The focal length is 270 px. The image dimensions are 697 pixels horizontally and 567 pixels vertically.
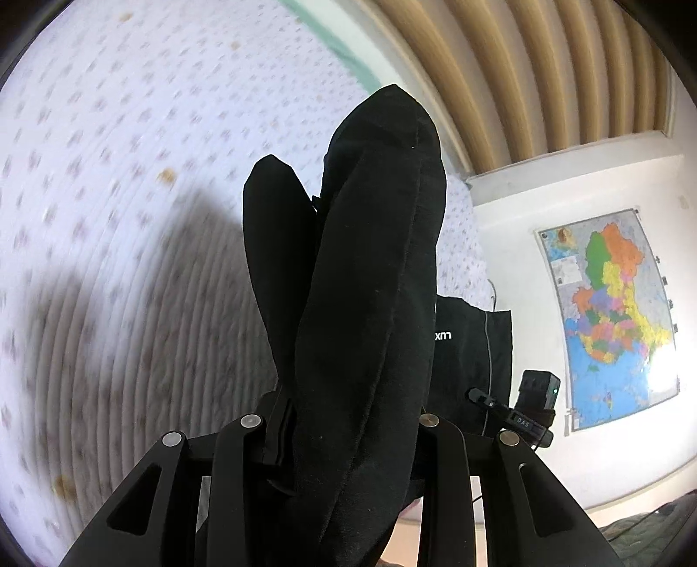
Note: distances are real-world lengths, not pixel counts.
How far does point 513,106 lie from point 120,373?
3.948 feet

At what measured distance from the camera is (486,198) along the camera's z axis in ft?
3.259

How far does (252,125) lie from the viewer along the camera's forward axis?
32.5cm

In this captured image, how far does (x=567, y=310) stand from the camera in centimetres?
82.8

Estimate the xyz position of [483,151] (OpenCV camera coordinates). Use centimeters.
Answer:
(58.3, -60.1, 88.1)

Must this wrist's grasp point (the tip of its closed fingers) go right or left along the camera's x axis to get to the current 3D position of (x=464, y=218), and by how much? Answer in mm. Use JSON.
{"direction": "right", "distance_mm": 455}

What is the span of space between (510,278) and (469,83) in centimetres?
82.1

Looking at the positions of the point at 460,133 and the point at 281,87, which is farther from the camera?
the point at 460,133

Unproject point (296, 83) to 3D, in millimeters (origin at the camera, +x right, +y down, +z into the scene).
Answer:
(-98, -446, 423)

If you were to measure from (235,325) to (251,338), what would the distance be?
24mm

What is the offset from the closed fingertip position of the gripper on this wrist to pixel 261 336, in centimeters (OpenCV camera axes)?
(-8.8, 0.8, 14.9)

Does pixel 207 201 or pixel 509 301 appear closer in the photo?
pixel 207 201

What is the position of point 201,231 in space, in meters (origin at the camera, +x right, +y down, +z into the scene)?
(-0.143, -0.065, 0.237)

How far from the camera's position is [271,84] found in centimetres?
36.7

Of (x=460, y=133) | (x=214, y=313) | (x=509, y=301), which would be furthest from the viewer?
(x=509, y=301)

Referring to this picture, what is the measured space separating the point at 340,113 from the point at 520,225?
0.970m

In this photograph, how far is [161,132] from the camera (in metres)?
0.202

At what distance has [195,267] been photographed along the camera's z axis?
0.744ft

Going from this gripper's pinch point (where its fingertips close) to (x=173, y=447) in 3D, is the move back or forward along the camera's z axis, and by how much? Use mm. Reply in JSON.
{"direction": "back", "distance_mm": 73}

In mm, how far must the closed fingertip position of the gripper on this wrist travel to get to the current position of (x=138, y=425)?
170

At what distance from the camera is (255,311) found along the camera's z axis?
0.917 feet

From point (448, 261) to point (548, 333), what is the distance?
575 mm

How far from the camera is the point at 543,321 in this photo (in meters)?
0.891

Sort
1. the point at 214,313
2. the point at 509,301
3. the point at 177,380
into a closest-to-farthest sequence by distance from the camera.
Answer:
the point at 177,380 < the point at 214,313 < the point at 509,301

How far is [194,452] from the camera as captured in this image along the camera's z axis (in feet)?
0.202

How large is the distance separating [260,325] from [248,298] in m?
0.032

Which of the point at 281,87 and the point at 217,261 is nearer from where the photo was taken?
the point at 217,261
